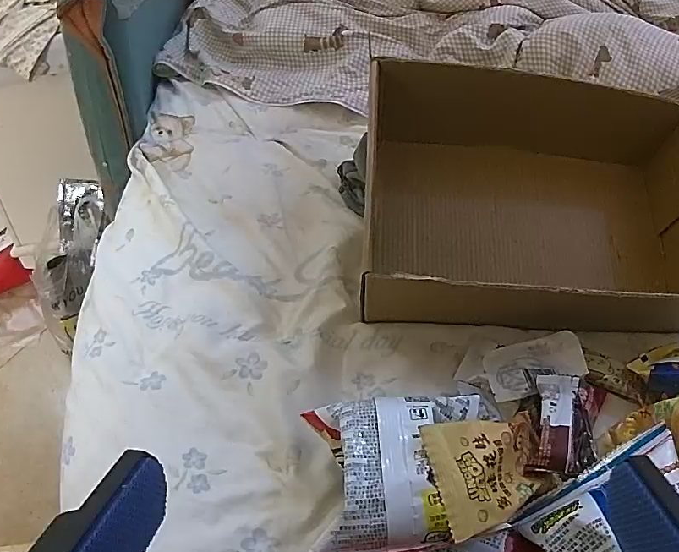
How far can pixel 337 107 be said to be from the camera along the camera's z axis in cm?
65.3

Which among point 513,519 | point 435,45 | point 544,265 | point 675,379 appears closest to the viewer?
point 513,519

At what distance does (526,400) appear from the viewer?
0.318 m

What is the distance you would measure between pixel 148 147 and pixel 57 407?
0.574 metres

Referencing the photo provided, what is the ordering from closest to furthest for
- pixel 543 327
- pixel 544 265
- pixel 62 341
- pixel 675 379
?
pixel 675 379 < pixel 543 327 < pixel 544 265 < pixel 62 341

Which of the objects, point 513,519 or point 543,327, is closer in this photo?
point 513,519

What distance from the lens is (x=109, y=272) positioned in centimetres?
44.7

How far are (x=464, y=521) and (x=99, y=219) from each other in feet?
2.797

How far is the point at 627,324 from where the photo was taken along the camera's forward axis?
35.7cm

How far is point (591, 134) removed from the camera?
423mm

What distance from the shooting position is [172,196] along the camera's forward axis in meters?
0.507

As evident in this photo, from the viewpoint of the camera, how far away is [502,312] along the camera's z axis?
34.7cm

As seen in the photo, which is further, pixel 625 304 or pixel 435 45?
pixel 435 45

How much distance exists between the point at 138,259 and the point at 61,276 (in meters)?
0.507

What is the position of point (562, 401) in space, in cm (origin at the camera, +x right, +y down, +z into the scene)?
(13.5, 7.6, 28.9)

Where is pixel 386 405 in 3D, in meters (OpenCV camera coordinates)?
(0.024, 0.066, 0.262)

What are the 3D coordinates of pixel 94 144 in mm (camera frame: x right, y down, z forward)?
(-327, -176, 624)

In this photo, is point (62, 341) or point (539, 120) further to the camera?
point (62, 341)

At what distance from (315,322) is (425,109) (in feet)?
0.658

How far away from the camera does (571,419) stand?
0.276 metres

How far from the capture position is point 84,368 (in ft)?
1.207

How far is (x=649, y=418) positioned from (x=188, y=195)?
17.97 inches

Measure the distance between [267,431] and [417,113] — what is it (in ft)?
0.930
